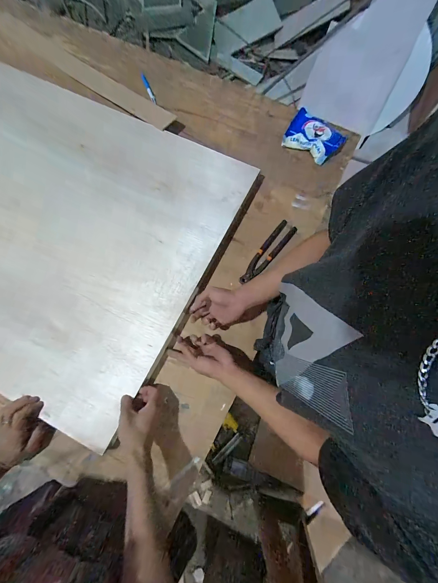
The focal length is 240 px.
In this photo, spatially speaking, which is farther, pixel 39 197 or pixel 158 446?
pixel 39 197

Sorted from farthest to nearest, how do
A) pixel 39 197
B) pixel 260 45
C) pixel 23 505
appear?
pixel 260 45 → pixel 39 197 → pixel 23 505

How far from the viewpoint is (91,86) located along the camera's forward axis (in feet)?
2.570

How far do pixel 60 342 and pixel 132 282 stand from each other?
219mm

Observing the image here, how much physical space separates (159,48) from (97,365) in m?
2.339

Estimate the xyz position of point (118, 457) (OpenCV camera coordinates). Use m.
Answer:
(-0.228, 0.377, 0.539)

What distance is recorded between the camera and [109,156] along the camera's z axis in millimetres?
683

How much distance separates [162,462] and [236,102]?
1021 mm

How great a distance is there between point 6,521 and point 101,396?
231mm

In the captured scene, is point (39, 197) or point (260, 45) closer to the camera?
point (39, 197)

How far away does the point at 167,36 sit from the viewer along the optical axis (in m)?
1.694

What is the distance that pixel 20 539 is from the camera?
15.07 inches

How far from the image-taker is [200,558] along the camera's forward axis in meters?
1.191

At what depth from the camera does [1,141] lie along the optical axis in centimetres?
69.3

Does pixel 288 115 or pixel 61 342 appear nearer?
pixel 61 342

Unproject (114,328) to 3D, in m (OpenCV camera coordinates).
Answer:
(-0.253, 0.090, 0.572)

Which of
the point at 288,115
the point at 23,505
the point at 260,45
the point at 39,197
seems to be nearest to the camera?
the point at 23,505

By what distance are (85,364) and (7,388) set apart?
0.175m

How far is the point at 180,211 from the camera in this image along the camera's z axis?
63.3 centimetres

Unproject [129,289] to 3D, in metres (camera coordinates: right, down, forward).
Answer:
(-0.222, -0.004, 0.590)

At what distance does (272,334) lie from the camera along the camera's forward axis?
0.469 meters

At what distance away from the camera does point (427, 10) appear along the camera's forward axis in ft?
4.719

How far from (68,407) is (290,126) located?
3.105ft
